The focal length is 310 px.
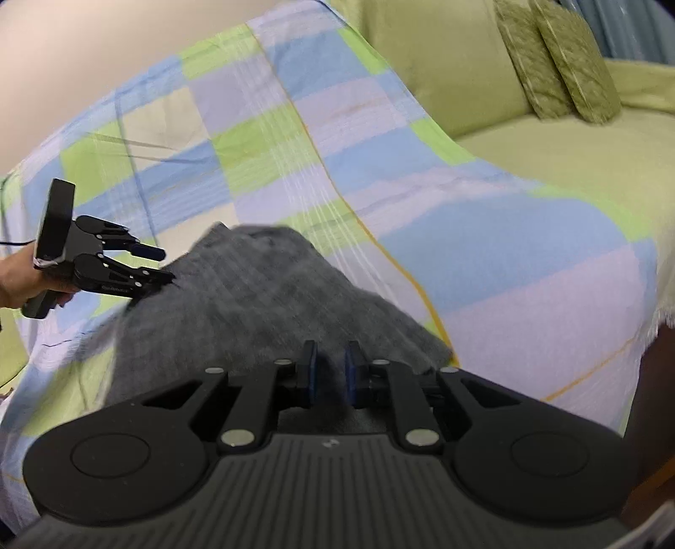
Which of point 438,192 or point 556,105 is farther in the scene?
point 556,105

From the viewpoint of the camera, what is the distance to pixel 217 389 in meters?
0.077

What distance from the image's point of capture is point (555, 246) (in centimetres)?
17.8

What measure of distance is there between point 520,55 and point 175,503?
3.156ft

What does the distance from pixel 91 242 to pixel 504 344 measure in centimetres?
42.5

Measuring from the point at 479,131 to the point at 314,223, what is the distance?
0.548m

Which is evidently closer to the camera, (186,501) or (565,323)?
(186,501)

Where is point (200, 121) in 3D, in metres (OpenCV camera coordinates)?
(-0.258, -0.297, 0.547)

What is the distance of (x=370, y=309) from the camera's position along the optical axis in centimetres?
17.7

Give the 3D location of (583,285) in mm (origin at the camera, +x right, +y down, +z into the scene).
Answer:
(161, 9, 155)

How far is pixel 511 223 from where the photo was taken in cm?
22.0

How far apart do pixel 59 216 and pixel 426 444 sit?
1.116 ft

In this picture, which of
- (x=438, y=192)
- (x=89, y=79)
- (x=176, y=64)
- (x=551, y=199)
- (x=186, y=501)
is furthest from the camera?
(x=89, y=79)

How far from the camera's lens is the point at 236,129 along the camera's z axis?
1.812 ft

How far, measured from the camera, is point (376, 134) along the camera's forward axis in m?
0.511

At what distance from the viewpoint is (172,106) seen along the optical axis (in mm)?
534

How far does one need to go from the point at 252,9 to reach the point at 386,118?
609 millimetres

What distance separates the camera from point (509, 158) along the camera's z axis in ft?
1.594

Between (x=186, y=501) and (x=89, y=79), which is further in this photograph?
(x=89, y=79)

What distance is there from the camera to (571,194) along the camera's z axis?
220mm

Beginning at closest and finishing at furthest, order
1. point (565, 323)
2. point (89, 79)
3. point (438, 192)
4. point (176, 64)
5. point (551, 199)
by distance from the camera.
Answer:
point (565, 323) → point (551, 199) → point (438, 192) → point (176, 64) → point (89, 79)

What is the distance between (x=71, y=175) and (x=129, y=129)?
0.573 ft

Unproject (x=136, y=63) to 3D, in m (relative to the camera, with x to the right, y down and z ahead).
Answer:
(-0.557, -0.595, 0.639)
